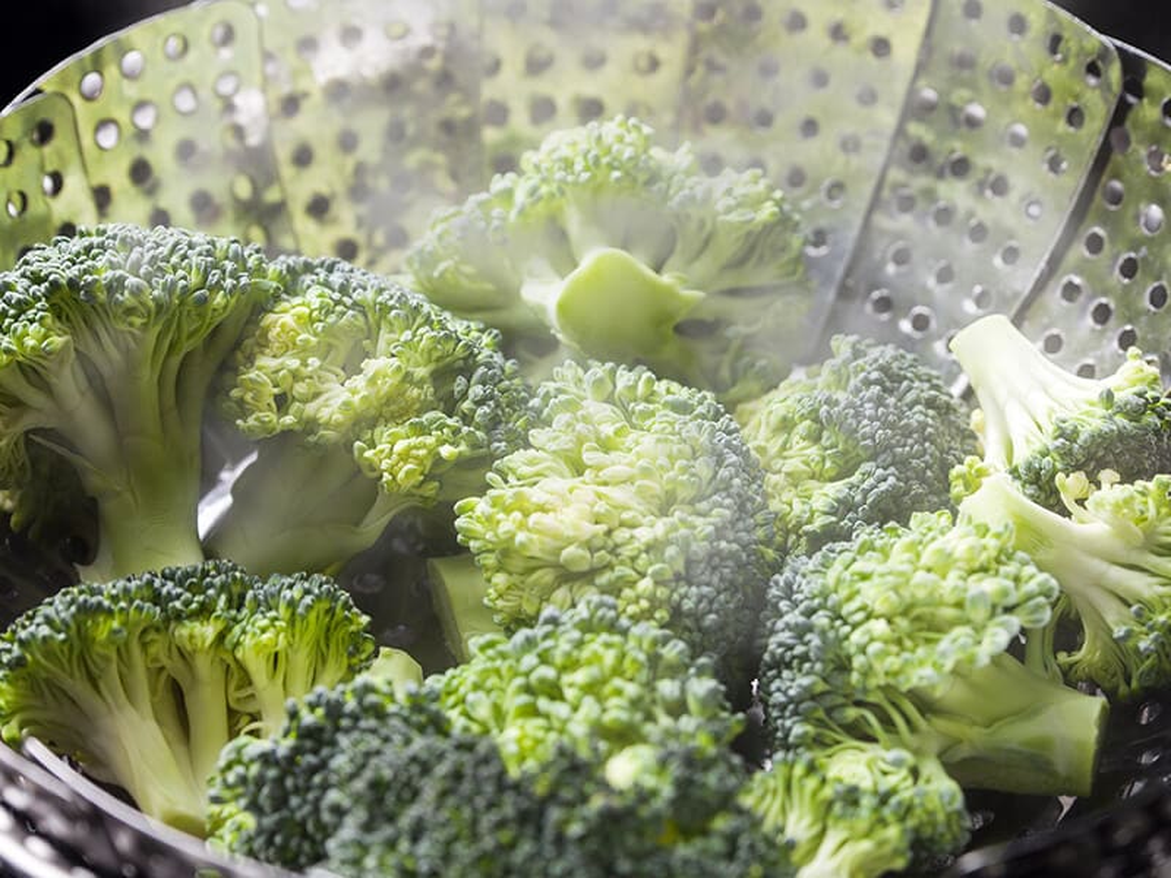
the broccoli near <630, 258> actual length (cm):
5.8
the broccoli near <630, 258> camera distance (cm):
29.8
the broccoli stem near <302, 509> grip opening (cm):
1.9
